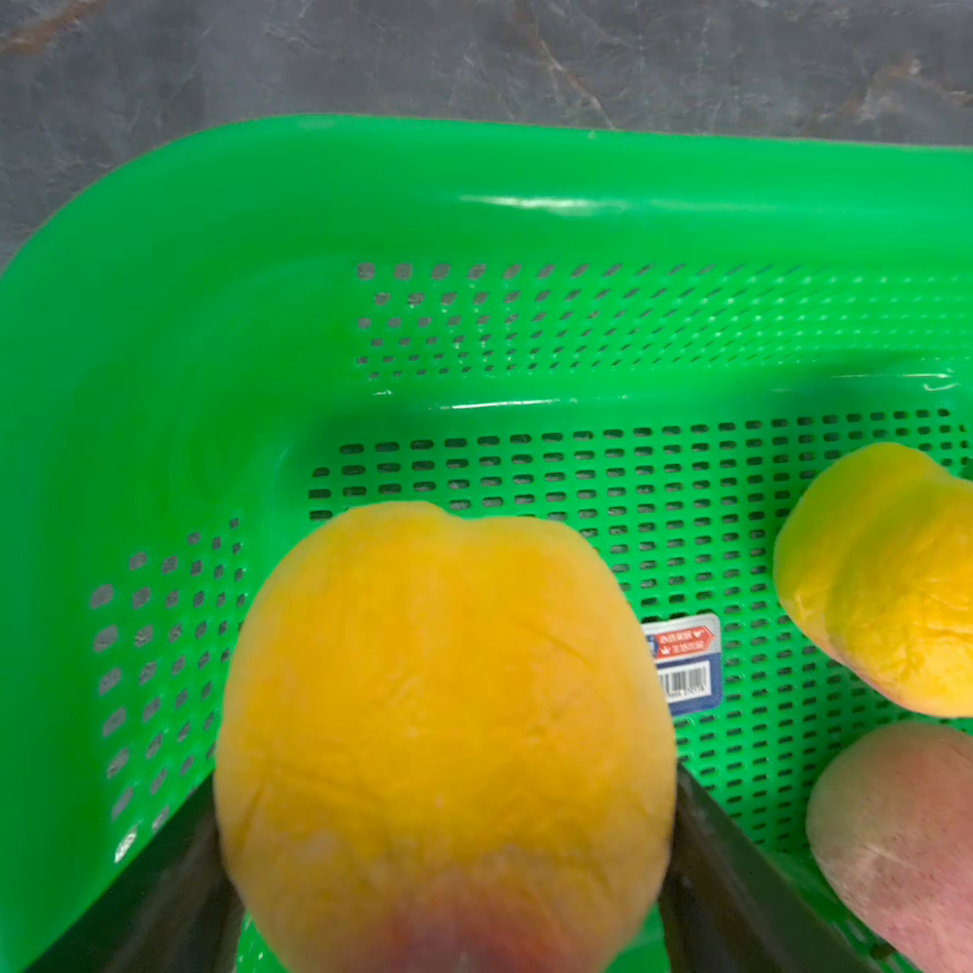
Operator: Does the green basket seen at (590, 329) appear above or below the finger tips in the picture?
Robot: Above
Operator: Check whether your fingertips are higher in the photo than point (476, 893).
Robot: Yes
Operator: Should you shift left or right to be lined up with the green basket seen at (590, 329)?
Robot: Right
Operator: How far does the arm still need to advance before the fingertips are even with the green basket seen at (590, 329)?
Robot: 8.4 centimeters
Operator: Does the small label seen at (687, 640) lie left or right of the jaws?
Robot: Right
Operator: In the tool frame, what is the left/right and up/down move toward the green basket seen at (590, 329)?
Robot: Right 3.8 centimeters and up 5.6 centimeters
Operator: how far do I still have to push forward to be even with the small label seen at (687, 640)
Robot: 9.6 centimeters
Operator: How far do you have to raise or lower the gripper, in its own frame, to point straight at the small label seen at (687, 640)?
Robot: Down 5.5 centimeters
